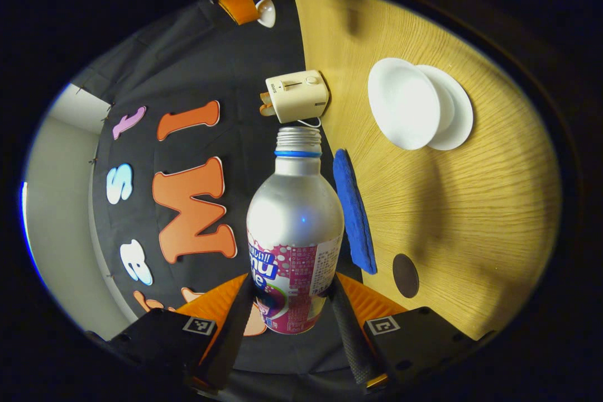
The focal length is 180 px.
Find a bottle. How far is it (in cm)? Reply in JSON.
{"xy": [295, 215], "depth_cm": 8.4}
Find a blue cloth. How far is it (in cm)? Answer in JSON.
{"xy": [347, 186], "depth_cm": 35.3}
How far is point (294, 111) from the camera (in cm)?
36.9
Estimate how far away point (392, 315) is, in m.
0.061
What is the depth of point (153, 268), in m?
0.416
